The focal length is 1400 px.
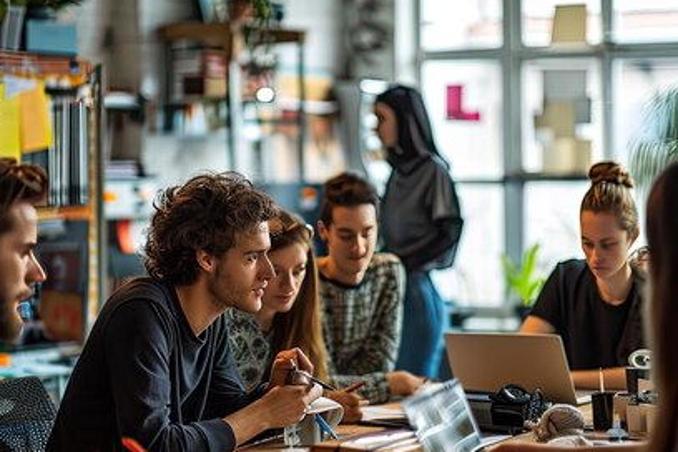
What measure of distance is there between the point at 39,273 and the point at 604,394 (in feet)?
5.00

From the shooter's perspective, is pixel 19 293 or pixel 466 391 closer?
pixel 19 293

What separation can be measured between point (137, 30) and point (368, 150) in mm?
1880

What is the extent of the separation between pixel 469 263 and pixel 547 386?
445 centimetres

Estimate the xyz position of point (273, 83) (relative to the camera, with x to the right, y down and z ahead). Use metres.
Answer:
(-0.33, -0.72, 7.08)

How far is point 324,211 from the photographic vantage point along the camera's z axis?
4.69 meters

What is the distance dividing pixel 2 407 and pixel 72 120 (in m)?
2.32

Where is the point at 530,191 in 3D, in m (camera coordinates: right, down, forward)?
(1.10, -0.19, 7.99)

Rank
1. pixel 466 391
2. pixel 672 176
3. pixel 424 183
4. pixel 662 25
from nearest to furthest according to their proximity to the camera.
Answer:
pixel 672 176, pixel 466 391, pixel 424 183, pixel 662 25

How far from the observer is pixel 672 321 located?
2.11m

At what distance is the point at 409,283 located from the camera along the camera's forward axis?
610 cm

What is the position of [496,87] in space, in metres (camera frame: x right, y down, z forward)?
(0.90, -0.80, 8.05)

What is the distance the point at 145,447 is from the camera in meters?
2.85

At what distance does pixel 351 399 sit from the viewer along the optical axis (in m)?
3.58

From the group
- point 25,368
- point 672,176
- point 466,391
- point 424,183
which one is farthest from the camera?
point 424,183

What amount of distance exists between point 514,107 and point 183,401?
16.7 feet

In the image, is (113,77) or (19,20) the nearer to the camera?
(19,20)

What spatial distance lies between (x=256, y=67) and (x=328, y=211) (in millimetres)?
2369

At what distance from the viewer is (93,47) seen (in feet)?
21.3

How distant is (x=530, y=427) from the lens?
348cm

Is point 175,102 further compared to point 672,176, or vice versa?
point 175,102

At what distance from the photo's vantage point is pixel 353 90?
26.5 feet

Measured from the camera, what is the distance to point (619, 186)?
13.6 ft
